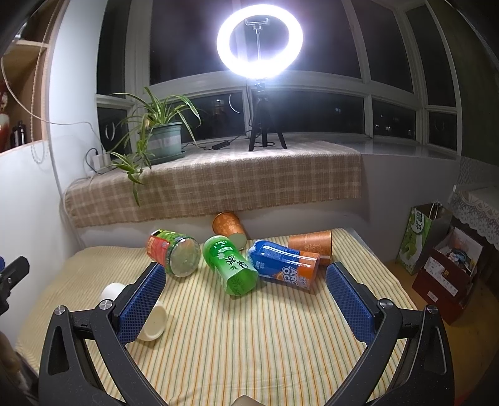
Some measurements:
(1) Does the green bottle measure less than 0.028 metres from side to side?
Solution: No
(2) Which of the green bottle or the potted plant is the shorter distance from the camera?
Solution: green bottle
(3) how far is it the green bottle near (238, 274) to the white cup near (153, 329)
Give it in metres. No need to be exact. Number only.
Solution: 0.16
